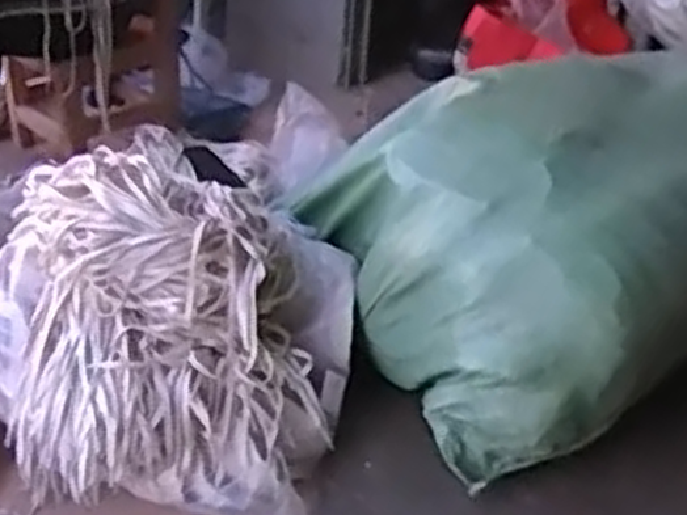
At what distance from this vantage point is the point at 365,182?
147.6 cm

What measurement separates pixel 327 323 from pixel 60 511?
43.6cm

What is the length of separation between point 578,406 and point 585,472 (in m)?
0.143

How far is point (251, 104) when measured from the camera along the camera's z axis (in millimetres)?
2605

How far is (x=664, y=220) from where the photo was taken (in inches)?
53.99

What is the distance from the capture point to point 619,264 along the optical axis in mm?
1314

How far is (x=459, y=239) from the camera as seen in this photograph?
1.342 metres

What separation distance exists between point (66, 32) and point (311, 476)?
3.608 ft

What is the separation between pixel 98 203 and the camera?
134.6 centimetres

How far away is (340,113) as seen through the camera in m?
2.663

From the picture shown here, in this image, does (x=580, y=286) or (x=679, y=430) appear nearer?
(x=580, y=286)

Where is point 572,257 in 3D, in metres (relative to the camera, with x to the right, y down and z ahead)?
(0.281, 0.001, 1.309)

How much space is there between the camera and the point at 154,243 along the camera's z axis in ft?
4.287

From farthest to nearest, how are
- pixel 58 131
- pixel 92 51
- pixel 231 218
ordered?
1. pixel 58 131
2. pixel 92 51
3. pixel 231 218

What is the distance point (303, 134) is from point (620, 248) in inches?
36.31

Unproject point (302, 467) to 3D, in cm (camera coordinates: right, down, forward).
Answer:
(-5.4, 27.4, 135.0)

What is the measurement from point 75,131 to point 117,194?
91.7 cm

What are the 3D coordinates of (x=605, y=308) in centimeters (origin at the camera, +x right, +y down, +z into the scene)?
(31.7, 6.3, 129.2)

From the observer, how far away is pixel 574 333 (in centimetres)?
128.1

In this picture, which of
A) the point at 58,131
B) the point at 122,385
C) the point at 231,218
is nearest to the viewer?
the point at 122,385

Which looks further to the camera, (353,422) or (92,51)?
(92,51)

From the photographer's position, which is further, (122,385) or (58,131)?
(58,131)

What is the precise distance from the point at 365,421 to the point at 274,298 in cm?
21.0
